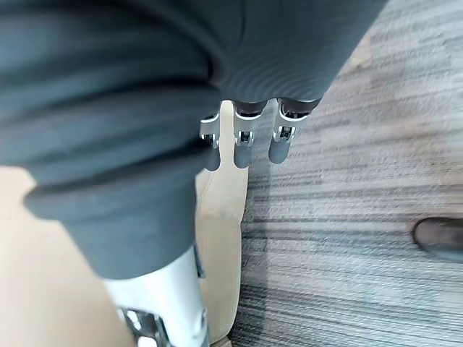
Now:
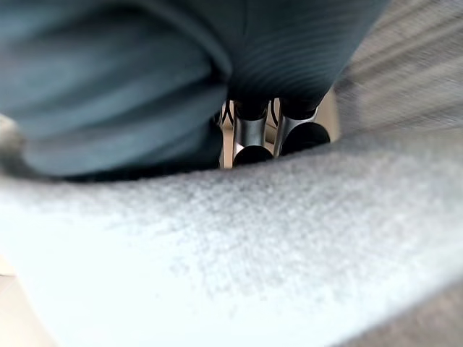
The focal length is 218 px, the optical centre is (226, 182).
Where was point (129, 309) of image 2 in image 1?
out of view
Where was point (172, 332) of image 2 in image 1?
out of view
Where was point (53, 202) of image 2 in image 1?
out of view
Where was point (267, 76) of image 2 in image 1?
on the gripper
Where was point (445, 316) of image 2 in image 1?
out of view
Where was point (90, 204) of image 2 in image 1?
out of view
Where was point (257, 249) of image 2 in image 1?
out of view
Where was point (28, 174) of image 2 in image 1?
out of view
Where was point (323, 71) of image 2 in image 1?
on the gripper
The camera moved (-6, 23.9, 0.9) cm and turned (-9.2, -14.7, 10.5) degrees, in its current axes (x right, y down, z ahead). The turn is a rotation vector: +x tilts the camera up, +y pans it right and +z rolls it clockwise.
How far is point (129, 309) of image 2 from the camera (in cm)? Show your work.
Same point in image 1: out of view, so can't triangulate
Depth by eye ≈ 4.8 cm
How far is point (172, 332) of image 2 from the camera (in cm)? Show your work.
Same point in image 1: out of view, so can't triangulate
Depth by eye ≈ 5.0 cm
